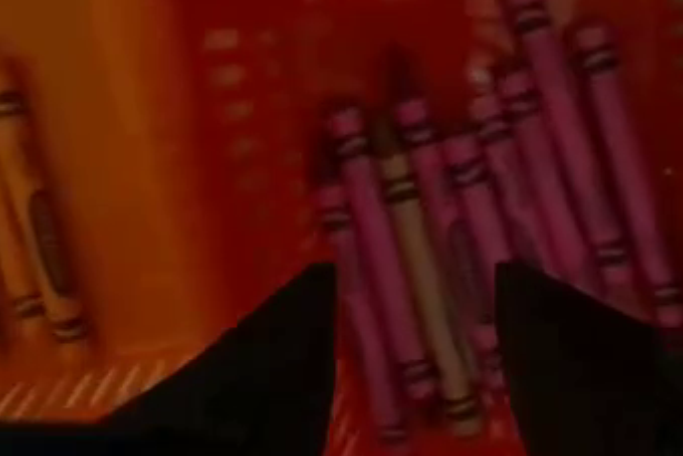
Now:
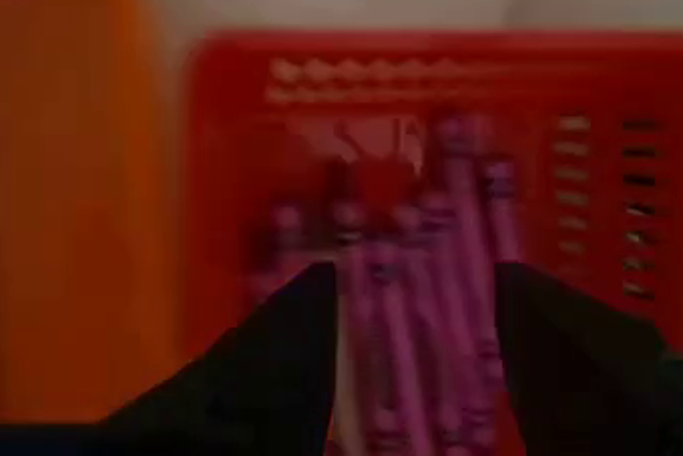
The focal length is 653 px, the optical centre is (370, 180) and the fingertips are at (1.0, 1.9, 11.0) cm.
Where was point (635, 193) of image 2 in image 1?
out of view
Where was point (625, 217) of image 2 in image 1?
out of view
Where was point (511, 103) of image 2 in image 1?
out of view
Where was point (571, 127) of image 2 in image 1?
out of view
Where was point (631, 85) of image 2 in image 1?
out of view
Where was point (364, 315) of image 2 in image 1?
[445, 222]
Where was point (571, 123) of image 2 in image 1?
out of view
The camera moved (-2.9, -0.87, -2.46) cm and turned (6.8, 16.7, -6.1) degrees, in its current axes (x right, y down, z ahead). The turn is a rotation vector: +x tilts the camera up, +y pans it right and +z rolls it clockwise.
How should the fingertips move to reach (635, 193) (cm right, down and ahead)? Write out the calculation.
Same point in image 1: out of view, so can't triangulate
Estimated depth ≈ 16.8 cm
Right of the camera = (x − centre x) × depth ÷ focal length = (635 − 370) × 16.8 ÷ 653 = 6.8 cm
Down from the camera = (y − centre y) × depth ÷ focal length = (193 − 180) × 16.8 ÷ 653 = 0.3 cm
Offset = (right, down, depth) − fingertips = (6.8, 0.3, 16.8) − (1.0, 1.9, 11.0) = (5.8, -1.6, 5.8) cm
Between the fingers? no
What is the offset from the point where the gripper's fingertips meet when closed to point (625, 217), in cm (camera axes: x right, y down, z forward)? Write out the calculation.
Same point in image 1: out of view, so can't triangulate
Estimated depth ≈ 17.2 cm
Right of the camera = (x − centre x) × depth ÷ focal length = (625 − 370) × 17.2 ÷ 653 = 6.7 cm
Down from the camera = (y − centre y) × depth ÷ focal length = (217 − 180) × 17.2 ÷ 653 = 1.0 cm
Offset = (right, down, depth) − fingertips = (6.7, 1.0, 17.2) − (1.0, 1.9, 11.0) = (5.7, -0.9, 6.2) cm
Between the fingers? no
